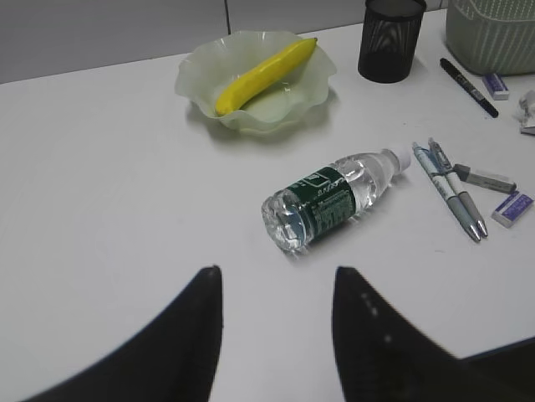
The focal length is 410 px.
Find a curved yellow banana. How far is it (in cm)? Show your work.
Location: (281, 63)
Endpoints: (216, 109), (315, 38)
Size in the image = √((315 − 216)² + (109 − 38)²) = 122 px
True size ≈ 17.4 cm
Distance = focal length × true size / size in the image = 410 × 17.4 / 122 = 58.5 cm
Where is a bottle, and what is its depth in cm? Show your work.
Location: (302, 211)
Endpoints: (324, 168), (352, 215)
Size in the image = √((352 − 324)² + (215 − 168)²) = 55 px
True size ≈ 5.4 cm
Distance = focal length × true size / size in the image = 410 × 5.4 / 55 = 40.3 cm
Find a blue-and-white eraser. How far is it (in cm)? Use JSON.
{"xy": [517, 203], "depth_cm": 43.3}
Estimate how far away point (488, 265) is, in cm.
39.6
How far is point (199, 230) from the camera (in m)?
0.439
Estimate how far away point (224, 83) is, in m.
0.609
